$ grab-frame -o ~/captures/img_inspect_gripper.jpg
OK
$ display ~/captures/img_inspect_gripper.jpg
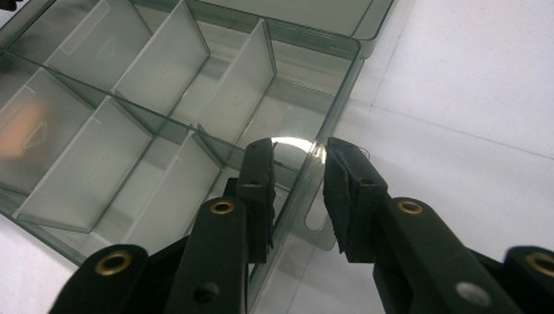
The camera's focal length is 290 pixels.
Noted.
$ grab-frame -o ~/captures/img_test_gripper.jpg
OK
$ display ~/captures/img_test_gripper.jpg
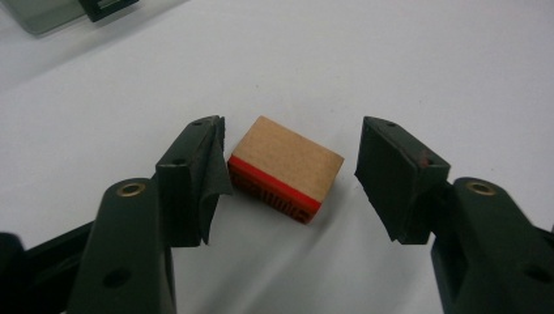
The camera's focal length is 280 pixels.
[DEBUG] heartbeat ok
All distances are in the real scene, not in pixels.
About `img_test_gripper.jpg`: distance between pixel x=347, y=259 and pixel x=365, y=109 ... 0.070 metres
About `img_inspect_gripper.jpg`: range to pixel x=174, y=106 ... 0.173 metres
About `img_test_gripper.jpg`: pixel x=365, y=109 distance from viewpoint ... 0.134 metres
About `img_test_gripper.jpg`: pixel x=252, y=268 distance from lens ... 0.096 metres
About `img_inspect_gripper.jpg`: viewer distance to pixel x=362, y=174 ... 0.078 metres
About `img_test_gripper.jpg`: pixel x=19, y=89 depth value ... 0.119 metres
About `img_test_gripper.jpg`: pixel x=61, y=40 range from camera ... 0.135 metres
